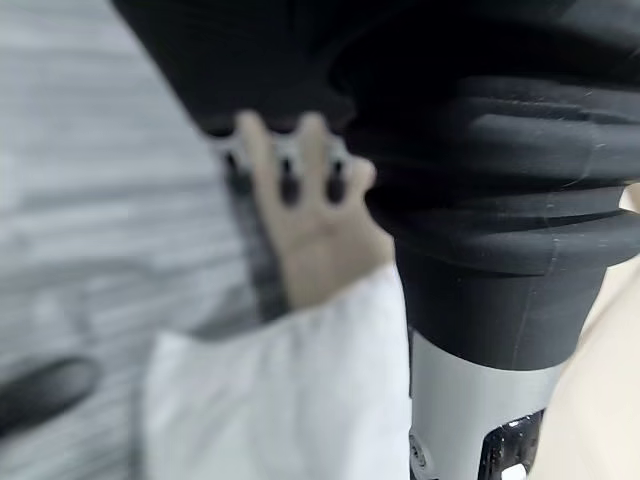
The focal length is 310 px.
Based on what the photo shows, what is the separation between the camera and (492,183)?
2.58 inches

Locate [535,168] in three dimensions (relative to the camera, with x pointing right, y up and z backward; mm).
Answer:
(40, 17, -61)

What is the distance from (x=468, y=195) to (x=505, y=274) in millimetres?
20

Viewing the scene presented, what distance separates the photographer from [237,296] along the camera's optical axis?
61.3cm

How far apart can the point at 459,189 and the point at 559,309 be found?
38 mm

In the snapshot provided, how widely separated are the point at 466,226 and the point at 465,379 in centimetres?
4.5

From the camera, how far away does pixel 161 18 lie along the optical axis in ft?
0.22

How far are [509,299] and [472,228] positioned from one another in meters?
0.02

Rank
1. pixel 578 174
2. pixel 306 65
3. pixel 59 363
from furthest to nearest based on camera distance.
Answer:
1. pixel 59 363
2. pixel 306 65
3. pixel 578 174

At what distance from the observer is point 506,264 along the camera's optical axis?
67 mm

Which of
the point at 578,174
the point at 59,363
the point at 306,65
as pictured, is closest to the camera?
the point at 578,174

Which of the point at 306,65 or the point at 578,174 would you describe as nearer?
the point at 578,174

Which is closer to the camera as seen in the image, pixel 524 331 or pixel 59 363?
pixel 524 331

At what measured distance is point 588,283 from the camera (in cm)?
7.4

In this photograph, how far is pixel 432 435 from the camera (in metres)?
0.10

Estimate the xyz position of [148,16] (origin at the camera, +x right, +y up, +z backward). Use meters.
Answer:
(-0.038, 0.052, -0.067)

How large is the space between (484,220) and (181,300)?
57.6 centimetres

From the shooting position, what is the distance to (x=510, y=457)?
8.8 cm

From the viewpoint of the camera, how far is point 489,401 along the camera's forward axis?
85 millimetres

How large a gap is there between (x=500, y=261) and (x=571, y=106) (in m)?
0.03

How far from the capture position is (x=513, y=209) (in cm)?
6.7

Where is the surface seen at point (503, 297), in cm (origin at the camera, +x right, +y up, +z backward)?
(4.2, -0.9, -7.5)
